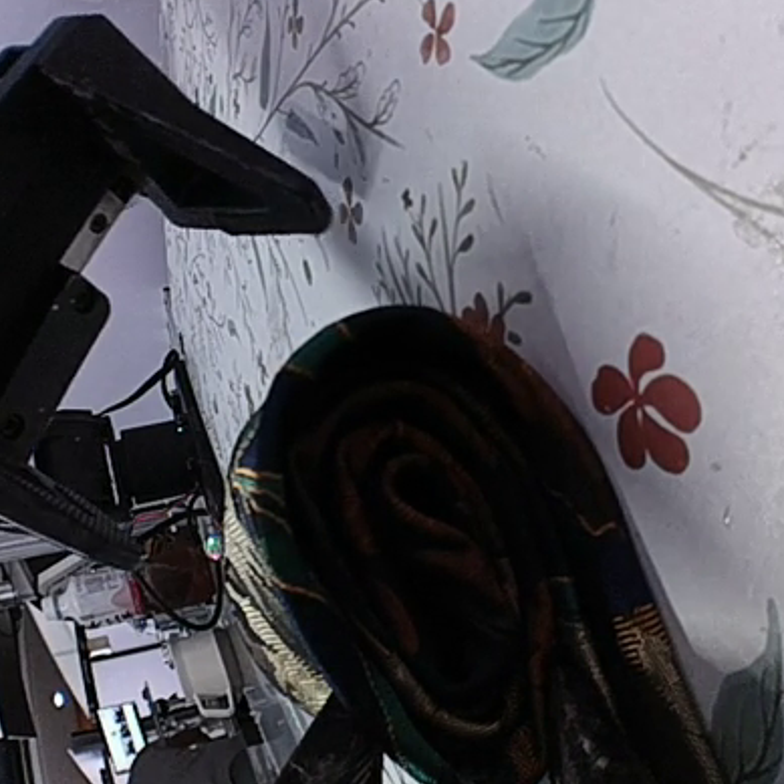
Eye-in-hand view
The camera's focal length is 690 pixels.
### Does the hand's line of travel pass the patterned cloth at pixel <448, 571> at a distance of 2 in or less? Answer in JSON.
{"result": true}

